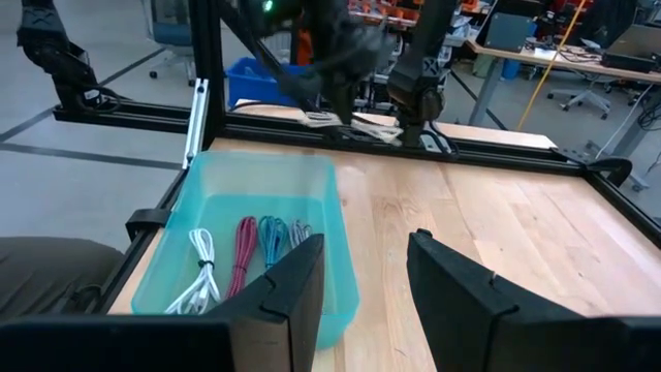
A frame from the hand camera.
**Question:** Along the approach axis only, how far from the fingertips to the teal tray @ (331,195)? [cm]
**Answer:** approximately 33.6cm

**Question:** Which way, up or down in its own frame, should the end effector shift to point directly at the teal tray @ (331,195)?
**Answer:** down

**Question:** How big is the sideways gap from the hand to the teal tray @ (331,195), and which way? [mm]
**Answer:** left 12mm

